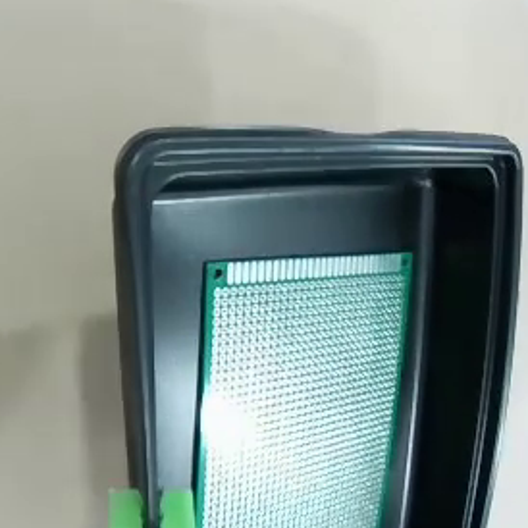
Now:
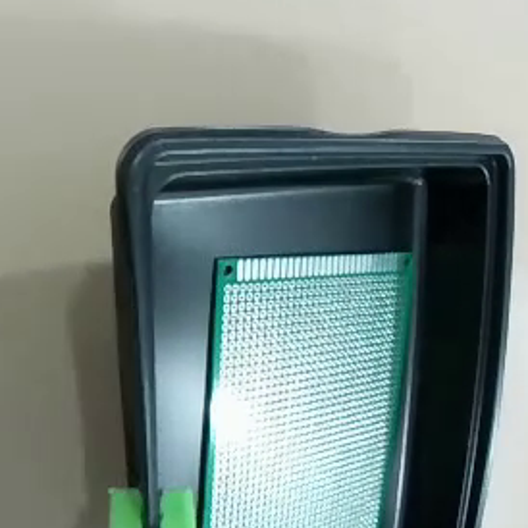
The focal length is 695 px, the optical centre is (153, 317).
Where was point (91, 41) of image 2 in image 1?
out of view
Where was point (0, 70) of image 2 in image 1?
out of view
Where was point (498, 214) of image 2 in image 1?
on the gripper
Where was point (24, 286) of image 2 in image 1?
out of view
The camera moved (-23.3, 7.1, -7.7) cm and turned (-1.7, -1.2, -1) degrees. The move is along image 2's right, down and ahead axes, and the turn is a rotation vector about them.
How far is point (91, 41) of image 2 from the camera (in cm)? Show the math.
Match in image 1: out of view, so can't triangulate
Depth by eye ~ 18.0 cm
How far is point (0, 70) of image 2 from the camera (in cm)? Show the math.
Match in image 1: out of view, so can't triangulate
Depth by eye ~ 17.1 cm
